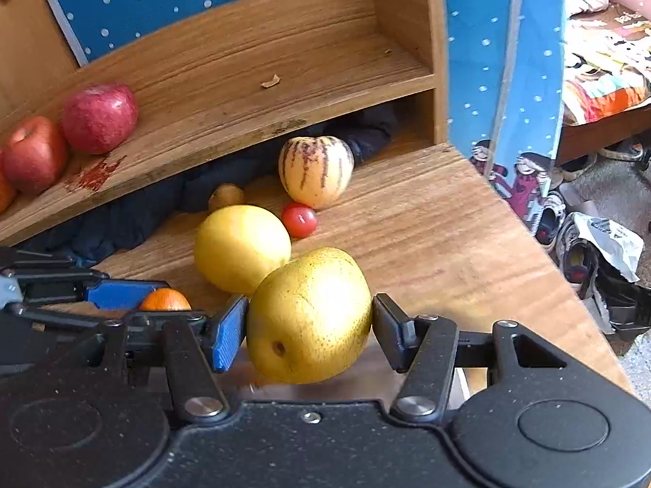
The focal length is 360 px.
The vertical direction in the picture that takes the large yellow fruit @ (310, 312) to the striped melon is up.
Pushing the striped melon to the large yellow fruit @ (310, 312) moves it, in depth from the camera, closer
